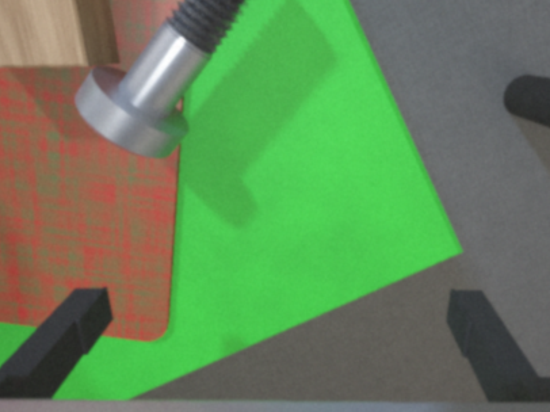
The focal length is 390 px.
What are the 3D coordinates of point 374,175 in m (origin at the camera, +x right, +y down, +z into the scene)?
(0.037, -0.011, 0.139)

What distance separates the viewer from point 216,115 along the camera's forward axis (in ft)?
0.445

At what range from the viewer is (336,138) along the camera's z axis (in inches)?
5.30

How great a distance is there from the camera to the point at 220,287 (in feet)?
0.535

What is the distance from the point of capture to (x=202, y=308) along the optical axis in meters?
0.168

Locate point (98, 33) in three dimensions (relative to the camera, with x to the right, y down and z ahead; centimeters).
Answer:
(-5.0, -5.0, 11.5)

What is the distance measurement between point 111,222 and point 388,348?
106.8 cm

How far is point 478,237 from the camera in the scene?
0.924 metres

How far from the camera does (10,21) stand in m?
0.107

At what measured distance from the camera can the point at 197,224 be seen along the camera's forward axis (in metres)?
0.153

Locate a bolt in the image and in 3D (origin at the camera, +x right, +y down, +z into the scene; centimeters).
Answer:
[176,53], at (-2.6, -4.1, 10.4)

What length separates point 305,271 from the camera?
15.7 cm
